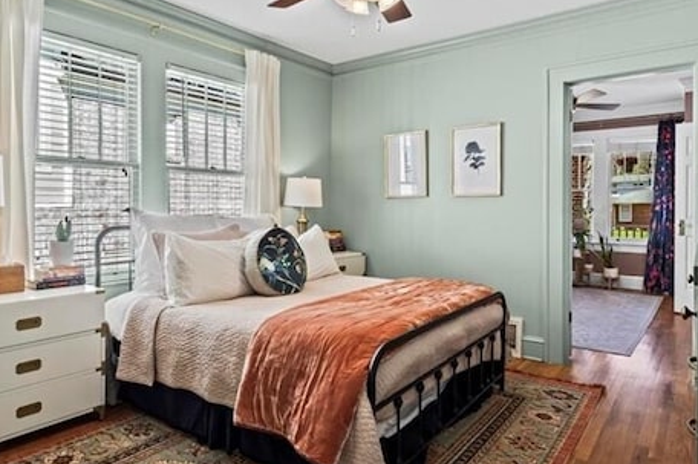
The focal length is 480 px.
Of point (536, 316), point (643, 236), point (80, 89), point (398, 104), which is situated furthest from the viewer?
point (643, 236)

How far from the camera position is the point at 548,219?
373 centimetres

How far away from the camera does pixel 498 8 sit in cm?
349

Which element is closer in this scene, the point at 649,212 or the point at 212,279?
the point at 212,279

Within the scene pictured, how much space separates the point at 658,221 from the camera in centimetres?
648

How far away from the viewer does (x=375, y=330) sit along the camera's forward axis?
2.10 meters

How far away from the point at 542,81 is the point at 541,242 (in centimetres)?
128

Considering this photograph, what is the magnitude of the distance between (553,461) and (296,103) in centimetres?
370

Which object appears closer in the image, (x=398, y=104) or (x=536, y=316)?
(x=536, y=316)

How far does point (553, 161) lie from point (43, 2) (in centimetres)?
359

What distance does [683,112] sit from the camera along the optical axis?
20.3 feet

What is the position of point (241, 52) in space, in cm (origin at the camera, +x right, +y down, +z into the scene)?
(-91, -154, 415)

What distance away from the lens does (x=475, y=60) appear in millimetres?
4072

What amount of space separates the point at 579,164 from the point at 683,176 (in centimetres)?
260

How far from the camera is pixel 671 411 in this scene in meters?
2.80

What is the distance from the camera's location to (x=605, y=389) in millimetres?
3170

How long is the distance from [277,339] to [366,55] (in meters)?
3.41

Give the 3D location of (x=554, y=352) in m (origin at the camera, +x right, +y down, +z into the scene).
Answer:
(1.63, 0.95, 3.73)

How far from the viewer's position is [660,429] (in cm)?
258

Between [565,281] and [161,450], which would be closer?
[161,450]

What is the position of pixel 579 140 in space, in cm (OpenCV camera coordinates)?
(374, -149, 755)

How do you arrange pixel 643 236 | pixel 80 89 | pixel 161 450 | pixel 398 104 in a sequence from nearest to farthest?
pixel 161 450, pixel 80 89, pixel 398 104, pixel 643 236

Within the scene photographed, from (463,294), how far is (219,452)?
1.55 meters
